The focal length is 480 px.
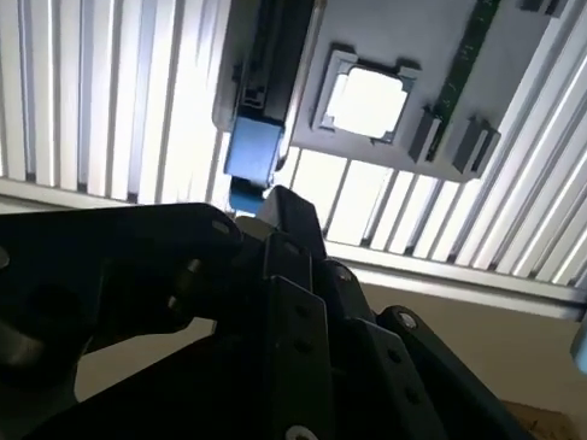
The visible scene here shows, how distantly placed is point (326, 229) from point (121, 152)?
176 millimetres

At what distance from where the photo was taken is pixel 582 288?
1.473ft

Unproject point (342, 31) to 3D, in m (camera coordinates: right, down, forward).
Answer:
(0.032, -0.124, 0.319)

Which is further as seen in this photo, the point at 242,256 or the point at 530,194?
the point at 530,194

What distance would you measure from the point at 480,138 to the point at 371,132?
2.95 inches

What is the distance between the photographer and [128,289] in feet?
0.303

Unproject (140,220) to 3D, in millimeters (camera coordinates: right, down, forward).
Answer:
(-32, 0, 98)

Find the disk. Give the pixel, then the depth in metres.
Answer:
[252, 148], 0.198 metres

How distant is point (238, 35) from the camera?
32.3cm

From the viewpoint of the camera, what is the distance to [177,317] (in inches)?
4.03

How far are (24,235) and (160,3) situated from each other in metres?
0.278

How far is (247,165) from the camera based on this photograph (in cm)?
20.1

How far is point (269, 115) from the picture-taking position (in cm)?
19.5

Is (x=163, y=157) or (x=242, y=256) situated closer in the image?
(x=242, y=256)

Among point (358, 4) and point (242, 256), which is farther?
point (358, 4)

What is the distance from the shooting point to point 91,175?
368 millimetres

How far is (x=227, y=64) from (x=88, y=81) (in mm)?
100

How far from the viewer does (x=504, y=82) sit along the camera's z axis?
13.49 inches
